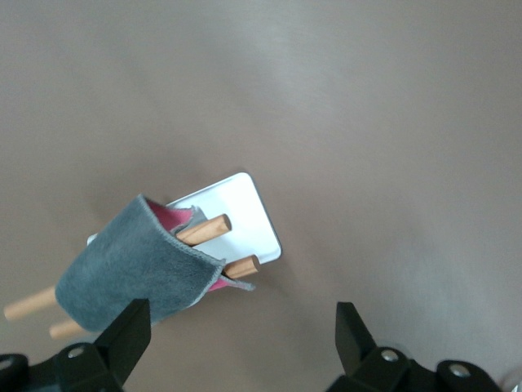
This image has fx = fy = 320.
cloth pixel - (131, 269)
